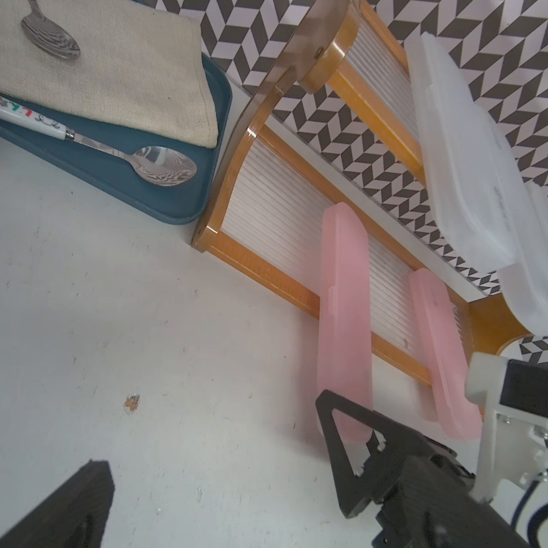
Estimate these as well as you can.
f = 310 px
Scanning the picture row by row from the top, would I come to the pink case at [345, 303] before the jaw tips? Yep.
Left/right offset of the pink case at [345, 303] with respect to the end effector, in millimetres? 103 millimetres right or so.
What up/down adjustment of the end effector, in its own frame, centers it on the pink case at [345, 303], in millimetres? The up/down offset of the pink case at [345, 303] from the tool axis, in the tool frame, is 57 millimetres down.
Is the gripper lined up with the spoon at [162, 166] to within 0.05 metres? Nope
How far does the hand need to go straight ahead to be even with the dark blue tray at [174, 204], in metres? That'd be 0.221 metres.
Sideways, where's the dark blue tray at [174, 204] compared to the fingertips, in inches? For the dark blue tray at [174, 204]: 2.3 inches left.
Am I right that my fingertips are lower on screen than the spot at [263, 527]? Nope.
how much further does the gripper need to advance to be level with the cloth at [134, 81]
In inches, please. 10.7 inches forward.
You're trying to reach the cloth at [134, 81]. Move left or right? The cloth at [134, 81]? left.
